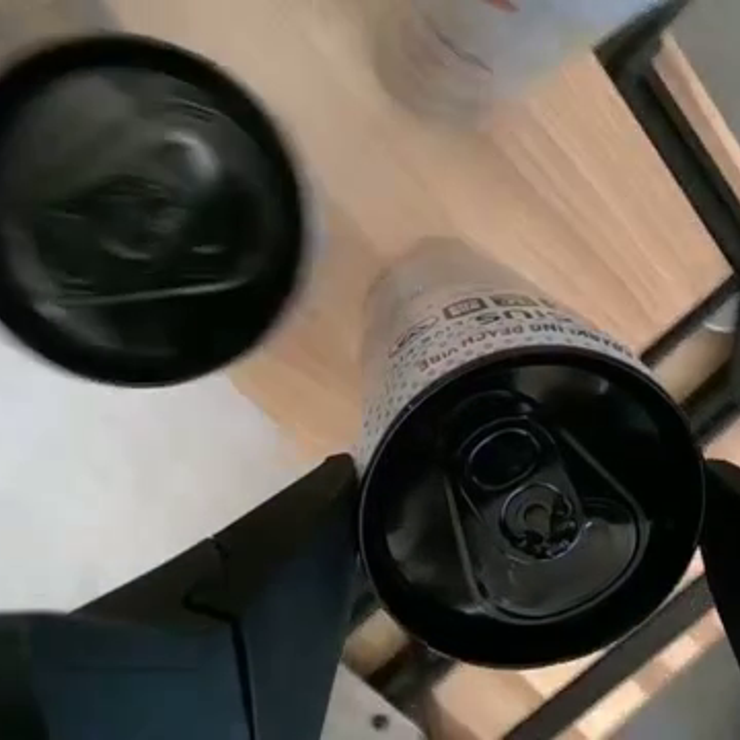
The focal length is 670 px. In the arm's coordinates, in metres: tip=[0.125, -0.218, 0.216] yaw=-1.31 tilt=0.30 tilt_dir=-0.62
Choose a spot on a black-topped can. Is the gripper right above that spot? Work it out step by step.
Black-topped can: pixel (527, 504)
Where the gripper would land: (531, 486)
Offset right in the image ≈ -0.006 m
Offset up in the image ≈ 0.003 m
Image right, in the arm's axes = (cos(yaw), sin(yaw)) = (cos(-1.31), sin(-1.31)) = (0.258, -0.966)
Image up, in the arm's axes = (-sin(yaw), cos(yaw)) = (0.966, 0.258)
Move = offset right * image right + offset up * image up = -0.006 * (0.258, -0.966) + 0.003 * (0.966, 0.258) = (0.001, 0.007) m
Goal = tip + move = (0.125, -0.218) + (0.001, 0.007) = (0.126, -0.211) m
Length of the move = sqrt(0.001^2 + 0.007^2) = 0.007 m
Lined up (within 0.02 m)? 0.007 < 0.02, so yes
